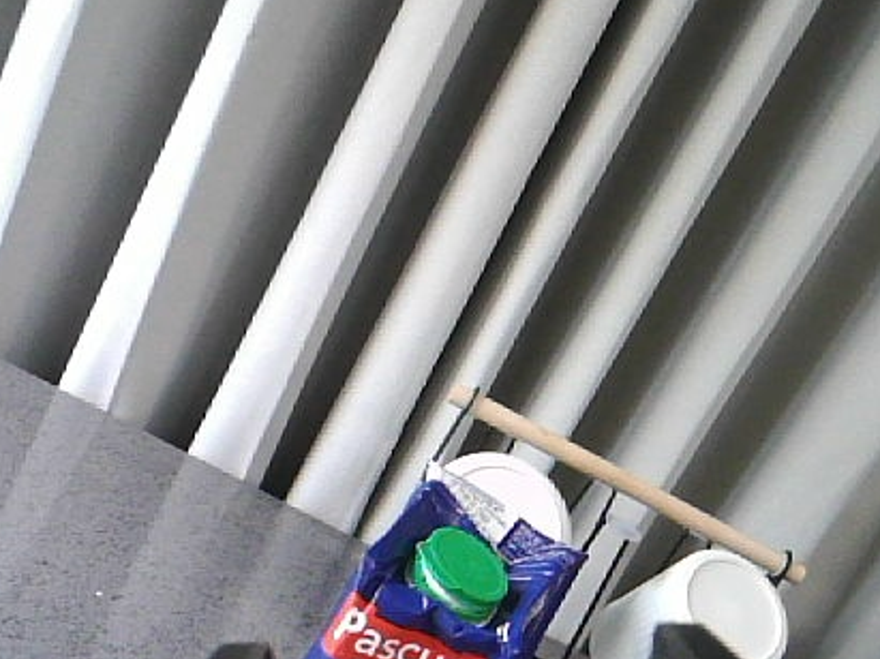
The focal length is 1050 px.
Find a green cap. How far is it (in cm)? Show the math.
Pixel: (459, 568)
Endpoints: (420, 543), (502, 598)
Span in the image = sqrt((502 - 420)^2 + (598 - 543)^2) = 99 px
Real span: about 3.1 cm
Depth = focal length * real span / span in the image = 1050 * 3.1 / 99 = 32.9 cm
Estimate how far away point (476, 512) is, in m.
0.36
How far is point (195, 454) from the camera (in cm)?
81.4
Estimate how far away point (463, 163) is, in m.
0.76
